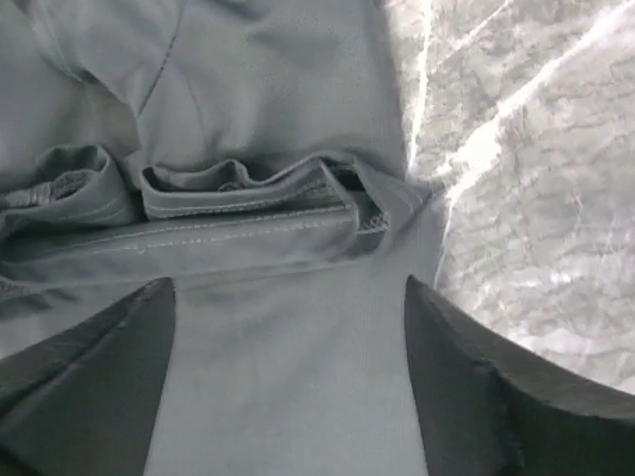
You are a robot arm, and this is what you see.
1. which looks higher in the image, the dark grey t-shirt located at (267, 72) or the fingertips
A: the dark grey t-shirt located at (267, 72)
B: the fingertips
A
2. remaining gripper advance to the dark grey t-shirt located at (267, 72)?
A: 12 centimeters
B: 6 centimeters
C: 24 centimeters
A
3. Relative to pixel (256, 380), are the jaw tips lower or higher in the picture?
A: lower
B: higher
B
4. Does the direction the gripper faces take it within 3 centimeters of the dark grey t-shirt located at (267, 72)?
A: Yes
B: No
A
